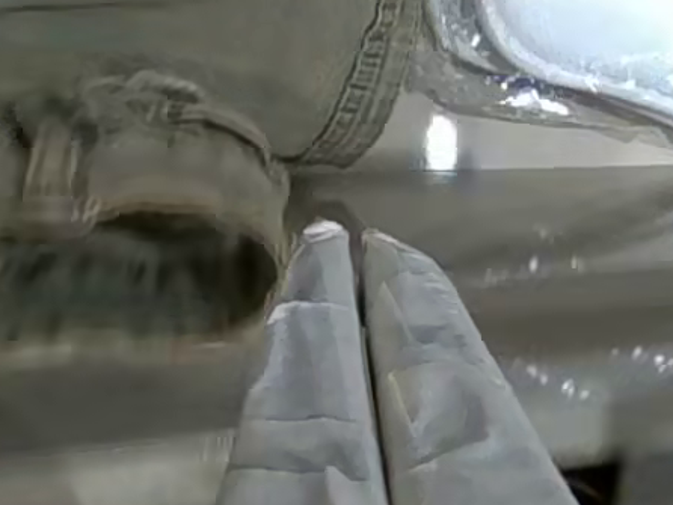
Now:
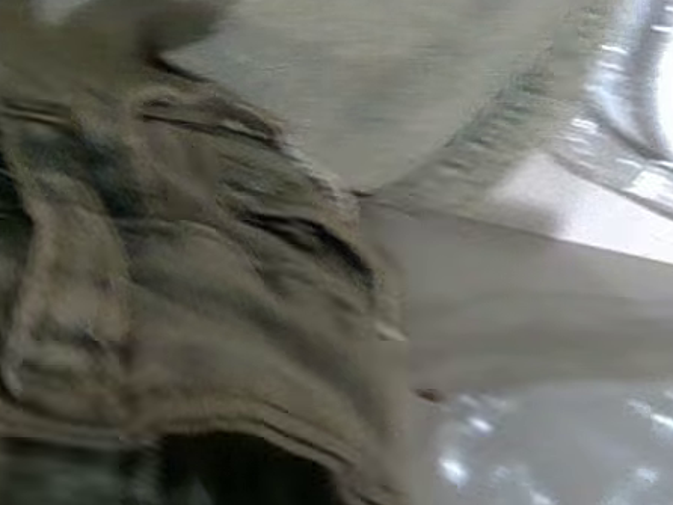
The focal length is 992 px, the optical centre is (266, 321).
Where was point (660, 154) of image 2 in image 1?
[511, 71]
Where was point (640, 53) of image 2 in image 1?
[463, 4]
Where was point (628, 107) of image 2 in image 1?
[476, 45]
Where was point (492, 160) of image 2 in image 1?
[372, 99]
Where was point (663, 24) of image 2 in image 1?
out of view
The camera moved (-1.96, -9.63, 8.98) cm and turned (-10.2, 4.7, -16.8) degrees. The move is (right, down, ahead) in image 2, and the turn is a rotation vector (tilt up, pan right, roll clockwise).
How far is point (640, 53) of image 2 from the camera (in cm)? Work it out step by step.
Match in image 1: (463, 4)
Lens distortion: small
With the camera's turn undone = (463, 4) rotated by (10.2, -4.7, 16.8) degrees = (505, -130)
Disparity in y = -130 - 53 = -183 px
Pixels from centre = -130 - 321 = -451 px
Depth = (focal length * move down - pixels from centre * move ahead) / disparity = (992 * (-9.63) - (-451) * 8.98) / (-183) = (-9552.96 - (-4049.98)) / (-183) = -5502.98 / (-183) = 30.1 cm
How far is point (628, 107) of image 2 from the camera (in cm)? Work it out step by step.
Match in image 1: (476, 45)
Lens distortion: small
With the camera's turn undone = (476, 45) rotated by (10.2, -4.7, 16.8) degrees = (503, -82)
Disparity in y = -82 - 107 = -189 px
Pixels from centre = -82 - 321 = -403 px
Depth = (focal length * move down - pixels from centre * move ahead) / disparity = (992 * (-9.63) - (-403) * 8.98) / (-189) = (-9552.96 - (-3618.94)) / (-189) = -5934.02 / (-189) = 31.4 cm
